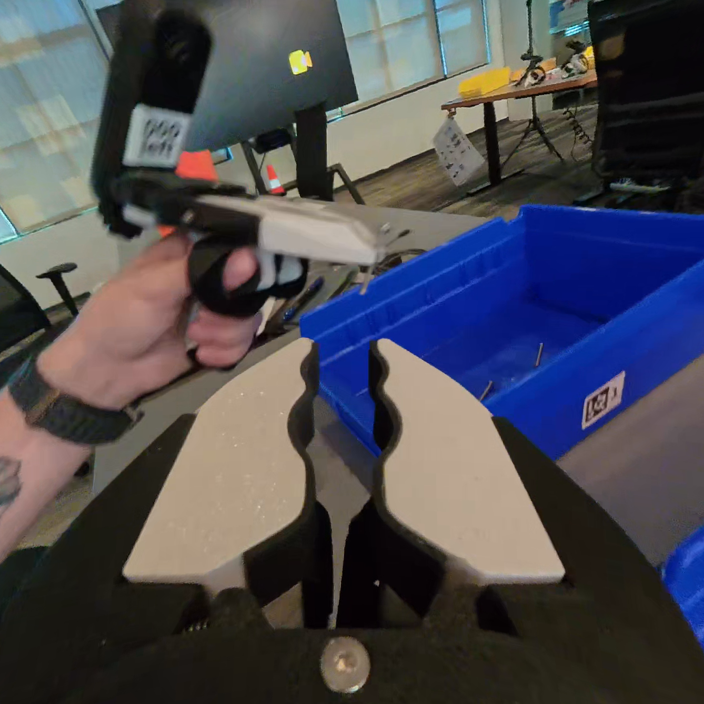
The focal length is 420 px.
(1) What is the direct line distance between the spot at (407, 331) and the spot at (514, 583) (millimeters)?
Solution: Approx. 382 millimetres
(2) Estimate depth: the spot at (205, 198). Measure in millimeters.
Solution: Approx. 218 millimetres
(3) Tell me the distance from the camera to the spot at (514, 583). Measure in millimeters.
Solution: Approx. 62 millimetres
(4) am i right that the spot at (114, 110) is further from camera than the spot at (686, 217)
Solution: No
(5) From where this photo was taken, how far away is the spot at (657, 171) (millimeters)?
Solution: Approx. 1801 millimetres
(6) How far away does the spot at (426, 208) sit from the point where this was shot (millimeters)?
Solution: Approx. 3646 millimetres
